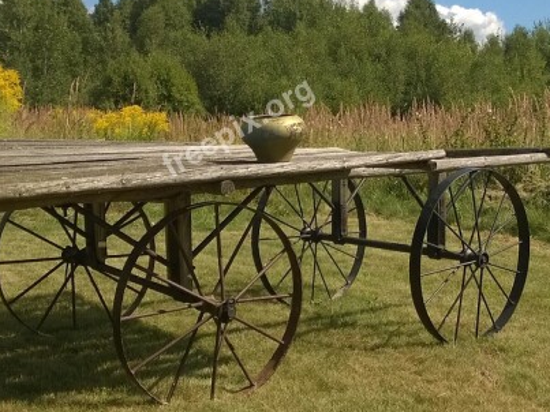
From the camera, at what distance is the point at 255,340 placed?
499 centimetres

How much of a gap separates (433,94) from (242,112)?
7051 mm

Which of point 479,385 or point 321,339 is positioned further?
point 321,339

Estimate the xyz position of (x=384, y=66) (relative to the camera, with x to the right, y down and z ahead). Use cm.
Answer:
(421, -539, 3077)

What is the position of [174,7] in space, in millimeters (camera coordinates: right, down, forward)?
(-5720, -11257, 45093)

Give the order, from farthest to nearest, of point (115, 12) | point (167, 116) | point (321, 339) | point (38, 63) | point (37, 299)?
point (115, 12) → point (38, 63) → point (167, 116) → point (37, 299) → point (321, 339)

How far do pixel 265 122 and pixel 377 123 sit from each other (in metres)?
7.89

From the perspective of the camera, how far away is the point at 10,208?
317cm

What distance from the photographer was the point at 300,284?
3971 mm

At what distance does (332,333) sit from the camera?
5.16 meters

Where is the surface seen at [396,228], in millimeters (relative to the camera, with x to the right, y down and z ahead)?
(1340, 245, 8880)

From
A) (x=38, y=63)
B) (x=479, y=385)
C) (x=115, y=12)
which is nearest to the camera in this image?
(x=479, y=385)

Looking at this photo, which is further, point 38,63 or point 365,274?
point 38,63

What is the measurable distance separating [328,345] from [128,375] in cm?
139

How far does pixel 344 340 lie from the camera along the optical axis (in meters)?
5.01

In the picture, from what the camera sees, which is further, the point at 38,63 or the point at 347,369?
the point at 38,63

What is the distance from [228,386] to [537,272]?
366 cm

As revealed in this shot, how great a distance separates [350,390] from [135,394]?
3.54 ft

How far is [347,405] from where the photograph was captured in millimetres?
3893

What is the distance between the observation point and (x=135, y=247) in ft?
12.5

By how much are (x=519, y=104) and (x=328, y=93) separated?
1727 cm

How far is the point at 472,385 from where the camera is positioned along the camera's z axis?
4.18 meters

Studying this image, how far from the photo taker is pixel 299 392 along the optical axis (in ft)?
13.4
